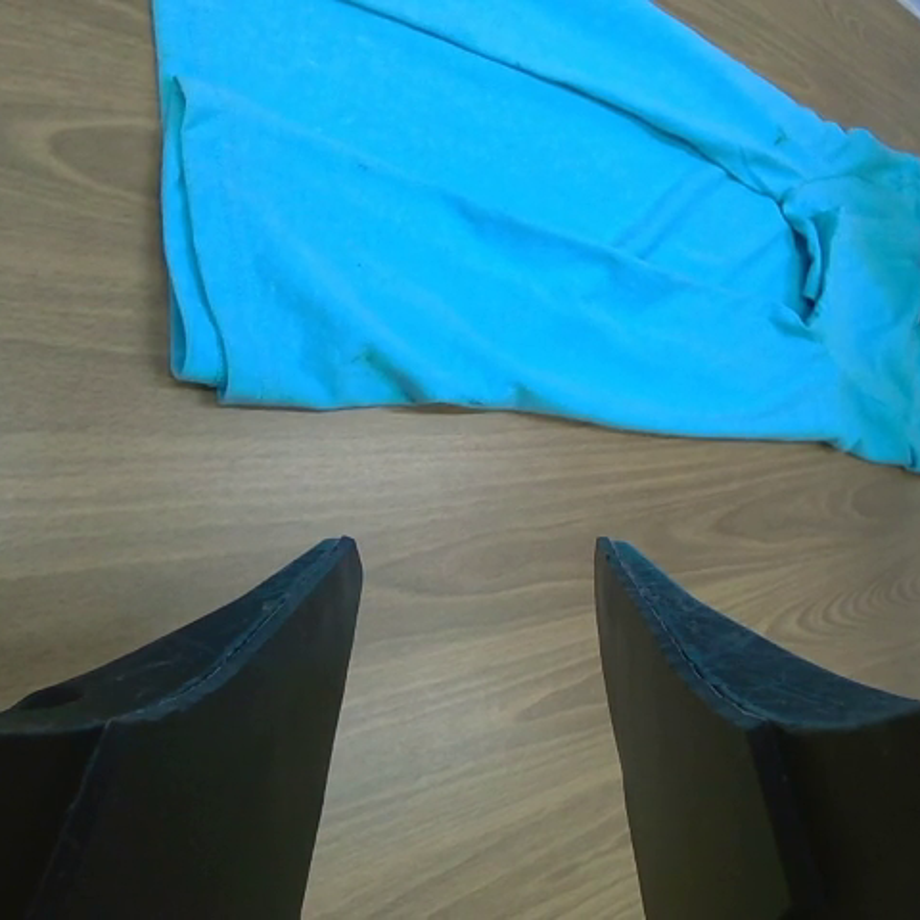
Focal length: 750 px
<question>Please report the left/right offset of the cloth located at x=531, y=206 from the gripper.</question>
<answer>1.9 centimeters to the right</answer>
<question>From the tips of the fingers, how far forward along the approach axis is the cloth?
(a) 14.1 centimeters (b) 23.6 centimeters</question>
<answer>b</answer>
